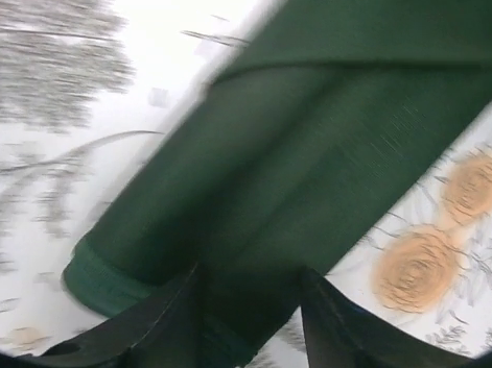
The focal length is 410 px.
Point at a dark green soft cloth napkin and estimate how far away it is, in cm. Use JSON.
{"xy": [373, 68], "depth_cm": 13.7}
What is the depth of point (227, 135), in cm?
13.5
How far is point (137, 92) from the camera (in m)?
0.13
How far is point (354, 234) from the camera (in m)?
0.16
